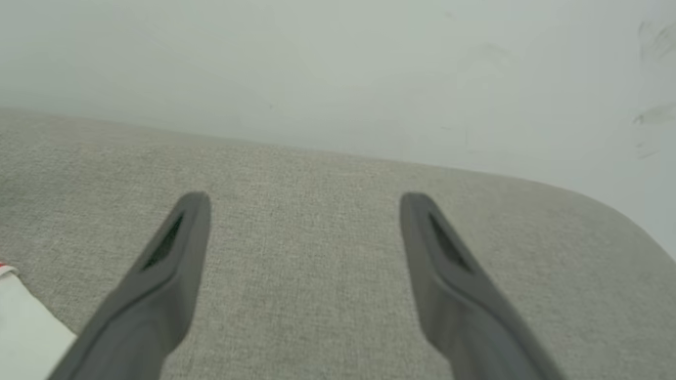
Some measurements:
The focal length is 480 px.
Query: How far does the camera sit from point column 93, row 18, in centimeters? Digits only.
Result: 50.8
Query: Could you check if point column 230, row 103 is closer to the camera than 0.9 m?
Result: Yes.
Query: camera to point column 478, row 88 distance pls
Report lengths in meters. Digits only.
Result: 0.555
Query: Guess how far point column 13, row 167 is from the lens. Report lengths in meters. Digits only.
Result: 0.309
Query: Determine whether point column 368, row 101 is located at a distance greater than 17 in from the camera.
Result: Yes.
